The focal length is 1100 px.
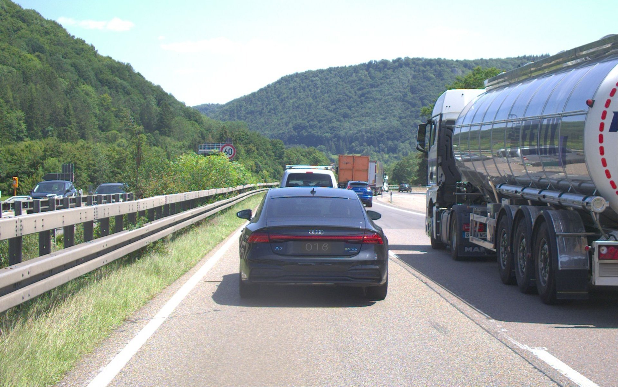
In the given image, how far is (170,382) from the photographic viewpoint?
827cm

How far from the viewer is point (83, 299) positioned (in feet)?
38.7

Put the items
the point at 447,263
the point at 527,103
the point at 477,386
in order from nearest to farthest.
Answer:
the point at 477,386 < the point at 527,103 < the point at 447,263

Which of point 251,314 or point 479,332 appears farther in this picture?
point 251,314

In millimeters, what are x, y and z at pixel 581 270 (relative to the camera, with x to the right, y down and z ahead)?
(3168, 930, 12744)

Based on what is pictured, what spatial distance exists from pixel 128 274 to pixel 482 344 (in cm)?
546

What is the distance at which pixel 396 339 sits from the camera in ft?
34.7

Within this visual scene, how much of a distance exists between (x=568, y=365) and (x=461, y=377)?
3.69 ft

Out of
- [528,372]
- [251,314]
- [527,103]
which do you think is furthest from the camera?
[527,103]

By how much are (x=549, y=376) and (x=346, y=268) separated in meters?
4.41

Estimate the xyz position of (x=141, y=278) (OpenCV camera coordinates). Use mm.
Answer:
(-2136, 1135, 14256)

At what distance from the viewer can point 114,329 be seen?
35.1 ft

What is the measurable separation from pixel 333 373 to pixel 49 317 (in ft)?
10.1

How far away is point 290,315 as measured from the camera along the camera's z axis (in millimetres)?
12292

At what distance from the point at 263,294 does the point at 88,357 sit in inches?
179

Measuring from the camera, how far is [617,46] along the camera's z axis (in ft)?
44.8

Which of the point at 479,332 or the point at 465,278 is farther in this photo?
the point at 465,278

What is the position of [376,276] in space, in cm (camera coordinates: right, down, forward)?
(81, 100, 1284)

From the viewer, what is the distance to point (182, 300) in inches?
532

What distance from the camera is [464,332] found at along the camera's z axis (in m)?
11.1

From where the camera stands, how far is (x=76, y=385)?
8.03 metres

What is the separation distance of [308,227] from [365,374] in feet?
14.6

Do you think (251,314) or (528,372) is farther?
(251,314)
